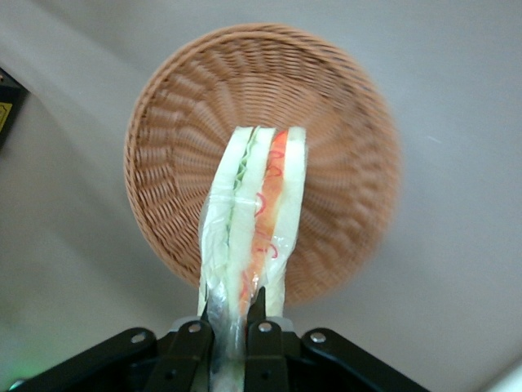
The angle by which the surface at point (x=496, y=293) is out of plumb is 90°.
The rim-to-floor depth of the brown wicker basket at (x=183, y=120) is 1.9 inches.
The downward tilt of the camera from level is 74°.
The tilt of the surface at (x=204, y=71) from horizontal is 55°.
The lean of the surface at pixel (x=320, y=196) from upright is 87°.
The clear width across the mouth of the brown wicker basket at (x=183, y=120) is 10.6 inches.
